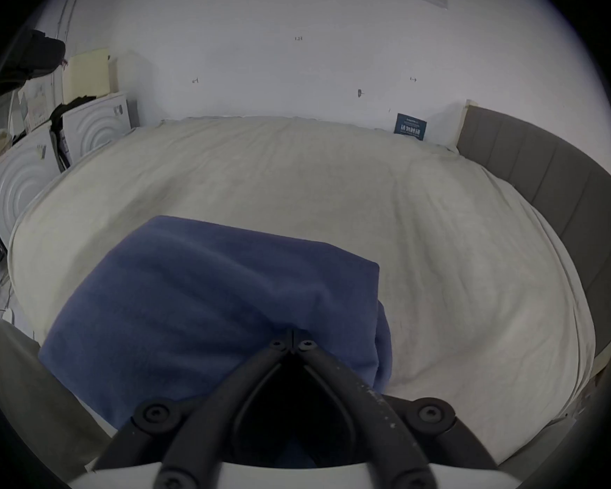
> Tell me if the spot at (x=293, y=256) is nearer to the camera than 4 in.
Nope.
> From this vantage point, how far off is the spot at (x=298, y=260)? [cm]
About 13.3 cm.
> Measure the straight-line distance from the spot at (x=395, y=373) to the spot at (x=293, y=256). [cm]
About 11.5 cm.
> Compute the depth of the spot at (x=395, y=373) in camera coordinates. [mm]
About 115 mm.
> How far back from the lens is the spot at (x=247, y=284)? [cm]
About 12.1 cm.
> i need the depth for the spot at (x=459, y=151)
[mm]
About 745 mm.
